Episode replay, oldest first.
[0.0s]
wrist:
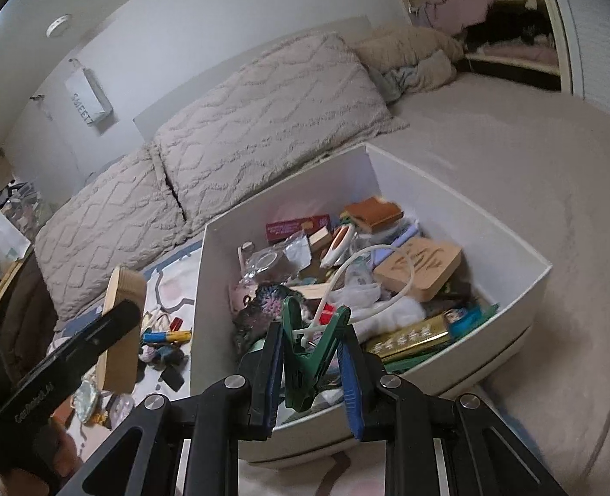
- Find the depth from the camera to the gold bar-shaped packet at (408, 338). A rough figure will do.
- 7 in
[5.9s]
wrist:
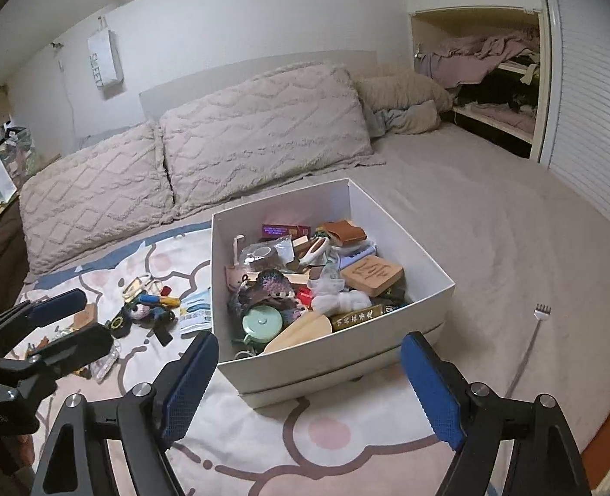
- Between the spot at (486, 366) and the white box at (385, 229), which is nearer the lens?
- the spot at (486, 366)
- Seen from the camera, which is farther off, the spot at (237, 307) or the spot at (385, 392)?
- the spot at (237, 307)
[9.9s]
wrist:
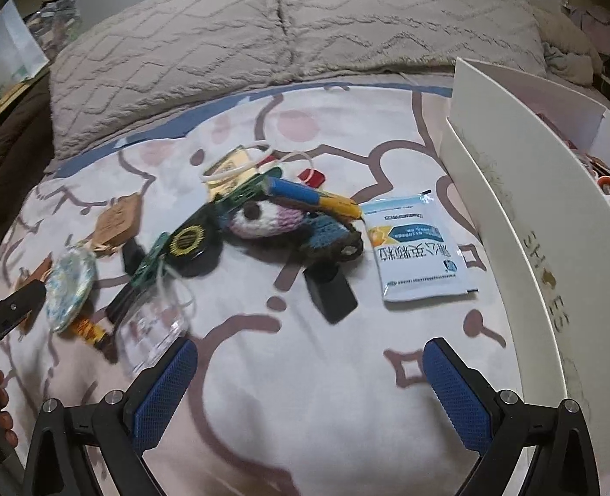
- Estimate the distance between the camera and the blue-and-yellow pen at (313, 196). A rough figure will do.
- 7 in
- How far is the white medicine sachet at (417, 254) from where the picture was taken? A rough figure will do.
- 7 in
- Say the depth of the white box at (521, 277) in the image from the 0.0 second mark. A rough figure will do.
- 6 in
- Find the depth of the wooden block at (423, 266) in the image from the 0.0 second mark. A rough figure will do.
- 9 in
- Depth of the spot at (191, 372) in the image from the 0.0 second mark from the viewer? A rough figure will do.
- 7 in
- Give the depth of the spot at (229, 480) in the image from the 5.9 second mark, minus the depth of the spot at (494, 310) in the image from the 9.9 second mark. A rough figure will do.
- 2 in
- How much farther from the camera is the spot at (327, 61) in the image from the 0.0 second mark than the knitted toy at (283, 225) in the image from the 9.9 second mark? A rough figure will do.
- 18 in
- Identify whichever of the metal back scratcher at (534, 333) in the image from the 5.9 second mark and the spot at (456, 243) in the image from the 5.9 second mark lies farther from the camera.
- the spot at (456, 243) in the image from the 5.9 second mark
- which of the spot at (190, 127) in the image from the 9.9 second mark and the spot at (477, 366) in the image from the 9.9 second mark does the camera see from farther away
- the spot at (190, 127) in the image from the 9.9 second mark
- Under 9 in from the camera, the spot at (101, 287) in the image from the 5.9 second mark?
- no
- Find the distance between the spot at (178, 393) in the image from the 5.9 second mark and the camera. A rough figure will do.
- 3 in
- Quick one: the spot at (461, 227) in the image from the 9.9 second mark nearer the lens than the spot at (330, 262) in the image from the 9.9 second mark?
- no
